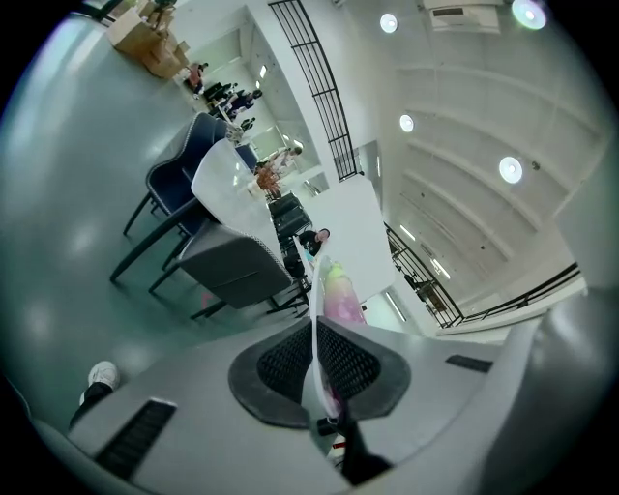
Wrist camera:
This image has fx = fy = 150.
> Is it the case that the point at (357, 227) lies farther from the camera than the point at (399, 146)? Return a boolean.
False
> how far past the point at (191, 228) is the point at (307, 265), depth-wise
Use feet. Leave out the unit.
3.2
> Please determine how far apart the point at (394, 238) and the point at (191, 228) are. Use feet. Leave out the unit.
19.5
> 8 feet — is the point at (394, 238) closer than that to the camera? Return a boolean.
False
> Quick one: depth of the point at (402, 324)? Use feet. Leave out the unit.
12.6
